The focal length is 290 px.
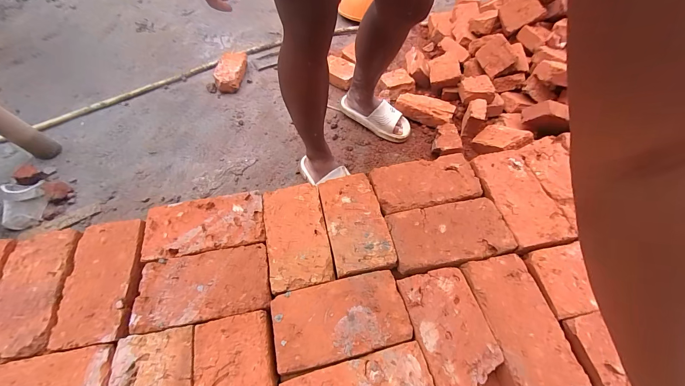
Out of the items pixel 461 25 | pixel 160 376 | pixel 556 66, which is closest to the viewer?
pixel 160 376

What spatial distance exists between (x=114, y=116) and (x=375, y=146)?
99.9cm

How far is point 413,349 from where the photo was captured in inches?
16.02

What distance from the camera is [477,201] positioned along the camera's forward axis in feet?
1.75

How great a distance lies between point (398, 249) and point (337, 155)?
0.57m

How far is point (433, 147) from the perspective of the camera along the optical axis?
1.02m

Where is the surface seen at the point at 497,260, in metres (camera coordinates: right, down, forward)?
(0.253, 0.110, 0.480)

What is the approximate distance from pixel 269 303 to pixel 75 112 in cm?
121.2

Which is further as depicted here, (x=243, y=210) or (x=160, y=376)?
(x=243, y=210)

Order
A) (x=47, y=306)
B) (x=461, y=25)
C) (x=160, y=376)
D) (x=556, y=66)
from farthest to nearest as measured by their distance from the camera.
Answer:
1. (x=461, y=25)
2. (x=556, y=66)
3. (x=47, y=306)
4. (x=160, y=376)

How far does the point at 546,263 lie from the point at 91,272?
714 mm

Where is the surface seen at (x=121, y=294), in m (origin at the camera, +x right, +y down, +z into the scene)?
(-0.329, 0.150, 0.439)

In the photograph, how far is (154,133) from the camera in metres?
1.08

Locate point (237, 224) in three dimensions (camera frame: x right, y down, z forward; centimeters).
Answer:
(-18.0, 5.4, 50.5)

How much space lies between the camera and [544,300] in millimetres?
449

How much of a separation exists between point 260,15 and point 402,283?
1577 mm

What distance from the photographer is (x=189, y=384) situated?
384mm

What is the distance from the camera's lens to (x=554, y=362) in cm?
40.2

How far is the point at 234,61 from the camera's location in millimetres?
1260

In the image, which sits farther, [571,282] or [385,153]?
[385,153]

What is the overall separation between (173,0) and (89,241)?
1698 millimetres

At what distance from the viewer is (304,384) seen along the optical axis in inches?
15.19

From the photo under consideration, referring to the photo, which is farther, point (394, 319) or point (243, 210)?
point (243, 210)
